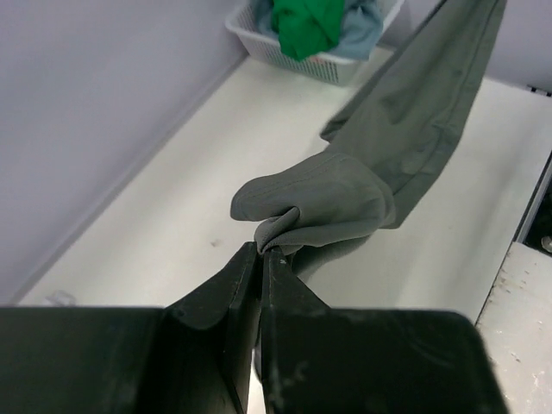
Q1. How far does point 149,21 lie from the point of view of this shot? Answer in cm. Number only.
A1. 63.5

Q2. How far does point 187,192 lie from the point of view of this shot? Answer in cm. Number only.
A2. 70.4

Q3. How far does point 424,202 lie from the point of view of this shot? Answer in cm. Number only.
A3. 61.4

